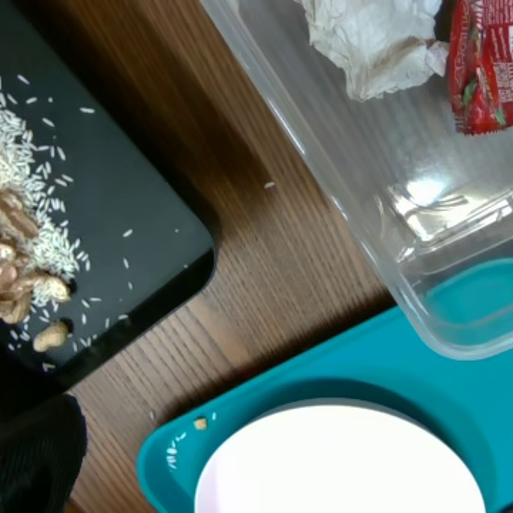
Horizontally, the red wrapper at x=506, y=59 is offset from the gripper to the right.
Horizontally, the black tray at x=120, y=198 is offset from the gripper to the left.
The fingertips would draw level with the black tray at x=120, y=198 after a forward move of 18 centimeters.
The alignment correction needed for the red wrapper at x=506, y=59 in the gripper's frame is 9 centimeters right and 6 centimeters up.
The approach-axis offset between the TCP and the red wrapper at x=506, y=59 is 15 centimeters.
